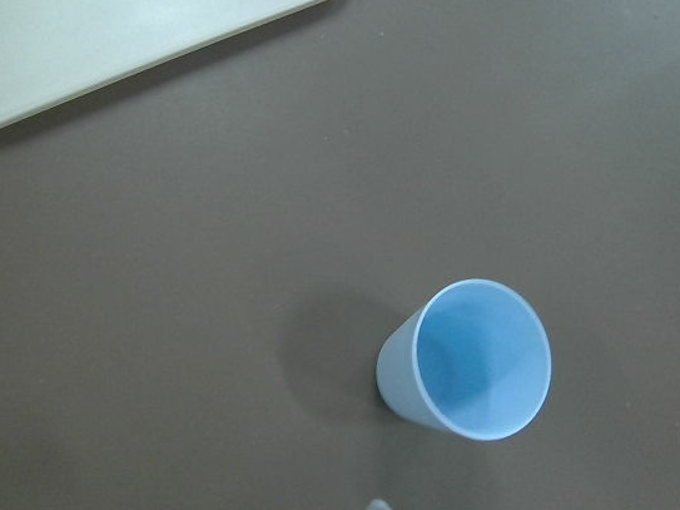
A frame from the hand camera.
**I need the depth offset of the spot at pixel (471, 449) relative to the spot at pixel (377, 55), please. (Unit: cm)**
-6.6

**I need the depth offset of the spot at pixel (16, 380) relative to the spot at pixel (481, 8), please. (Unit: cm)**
-16.6

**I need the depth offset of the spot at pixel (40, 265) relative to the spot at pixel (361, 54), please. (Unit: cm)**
-10.1

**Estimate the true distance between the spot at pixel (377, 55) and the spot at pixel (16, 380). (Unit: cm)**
31.3

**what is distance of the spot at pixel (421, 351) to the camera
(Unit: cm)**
36.5

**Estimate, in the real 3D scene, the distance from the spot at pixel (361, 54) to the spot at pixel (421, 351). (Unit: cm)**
21.7

